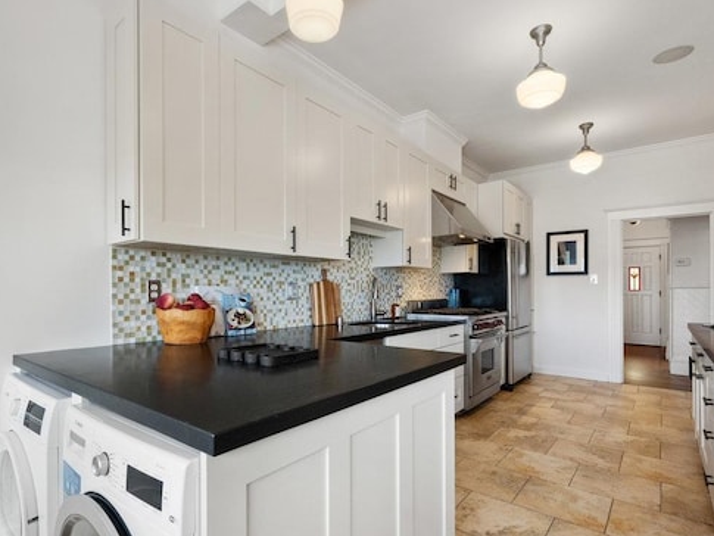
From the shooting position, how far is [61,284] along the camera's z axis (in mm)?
1613

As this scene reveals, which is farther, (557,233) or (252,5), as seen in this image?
(557,233)

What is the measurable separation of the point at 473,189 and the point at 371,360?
3.59 m

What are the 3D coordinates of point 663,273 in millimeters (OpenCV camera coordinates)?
(5574, 115, 7645)

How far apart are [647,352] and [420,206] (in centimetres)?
609

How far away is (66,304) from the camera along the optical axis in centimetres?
162

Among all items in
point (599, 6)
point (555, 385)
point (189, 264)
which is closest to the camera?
point (189, 264)

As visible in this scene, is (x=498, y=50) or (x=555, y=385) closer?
(x=498, y=50)

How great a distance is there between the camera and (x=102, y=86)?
1.77 meters

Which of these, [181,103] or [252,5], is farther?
[252,5]

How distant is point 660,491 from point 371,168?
259 centimetres

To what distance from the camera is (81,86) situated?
171 cm

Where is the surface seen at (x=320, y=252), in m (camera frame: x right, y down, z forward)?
(-0.22, -0.09, 2.39)

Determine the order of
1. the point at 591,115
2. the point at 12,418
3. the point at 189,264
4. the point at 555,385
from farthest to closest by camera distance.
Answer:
the point at 555,385
the point at 591,115
the point at 189,264
the point at 12,418

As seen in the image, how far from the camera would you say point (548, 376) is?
17.0 feet

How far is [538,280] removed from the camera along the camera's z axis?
214 inches

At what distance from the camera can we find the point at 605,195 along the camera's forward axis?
199 inches

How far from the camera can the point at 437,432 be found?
141 cm

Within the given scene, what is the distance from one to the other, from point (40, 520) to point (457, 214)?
352 centimetres

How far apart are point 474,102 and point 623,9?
50.0 inches

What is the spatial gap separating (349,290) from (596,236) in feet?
11.7

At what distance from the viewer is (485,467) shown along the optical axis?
2.56 metres

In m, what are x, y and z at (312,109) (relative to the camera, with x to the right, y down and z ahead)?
(-0.27, -0.93, 2.41)
